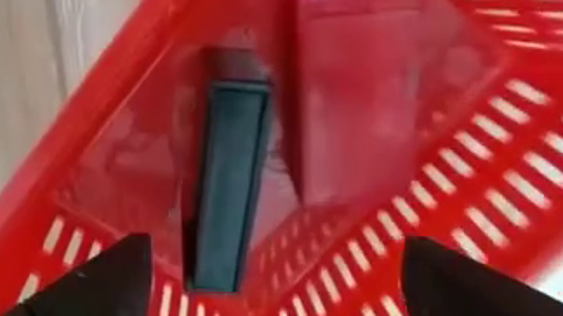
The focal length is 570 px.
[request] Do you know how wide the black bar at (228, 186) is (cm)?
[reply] ~1.5 cm
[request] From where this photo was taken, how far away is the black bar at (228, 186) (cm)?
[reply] ~14.2 cm
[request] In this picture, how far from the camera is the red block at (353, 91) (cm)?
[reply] ~15.6 cm
